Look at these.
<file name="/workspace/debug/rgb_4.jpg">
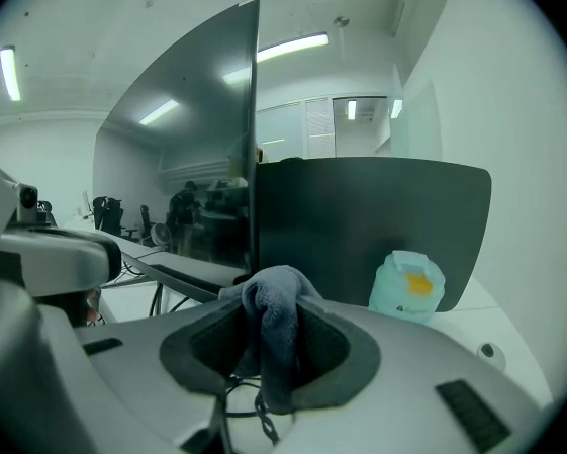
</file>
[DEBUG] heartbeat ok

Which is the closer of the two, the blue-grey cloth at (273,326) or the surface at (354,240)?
The blue-grey cloth at (273,326).
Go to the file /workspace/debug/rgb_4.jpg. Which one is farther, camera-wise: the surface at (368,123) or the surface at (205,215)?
The surface at (368,123).
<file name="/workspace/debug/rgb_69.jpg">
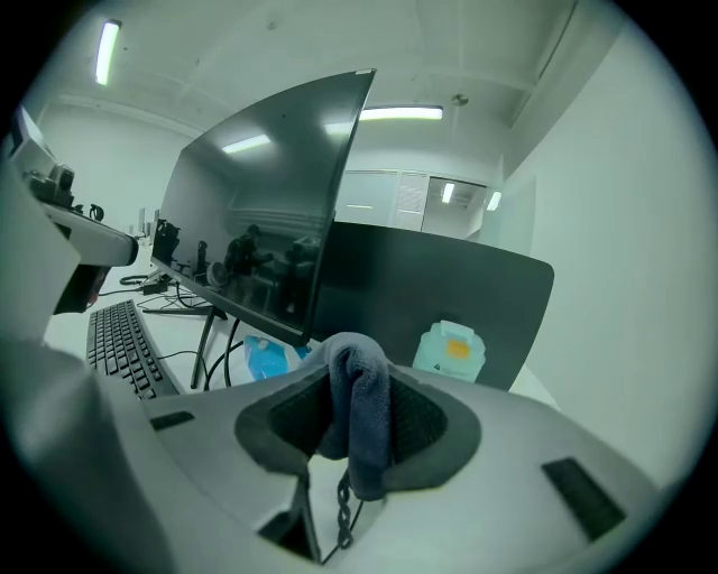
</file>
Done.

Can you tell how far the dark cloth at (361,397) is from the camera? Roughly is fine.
About 76 mm.
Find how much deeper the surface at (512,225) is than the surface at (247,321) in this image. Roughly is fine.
About 1267 mm.
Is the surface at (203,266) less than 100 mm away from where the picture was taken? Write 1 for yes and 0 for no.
0
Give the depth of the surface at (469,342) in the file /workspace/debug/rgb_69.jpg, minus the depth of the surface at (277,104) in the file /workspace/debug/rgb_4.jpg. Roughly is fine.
-2077 mm.
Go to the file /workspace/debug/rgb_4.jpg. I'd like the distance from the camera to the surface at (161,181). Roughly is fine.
About 136 mm.
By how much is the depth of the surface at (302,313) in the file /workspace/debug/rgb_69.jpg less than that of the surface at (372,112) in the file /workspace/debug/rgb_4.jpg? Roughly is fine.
2017 mm.
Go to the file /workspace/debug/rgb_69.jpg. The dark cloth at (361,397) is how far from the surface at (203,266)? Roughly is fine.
About 294 mm.
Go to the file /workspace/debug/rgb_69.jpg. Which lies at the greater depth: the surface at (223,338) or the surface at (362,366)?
The surface at (223,338).
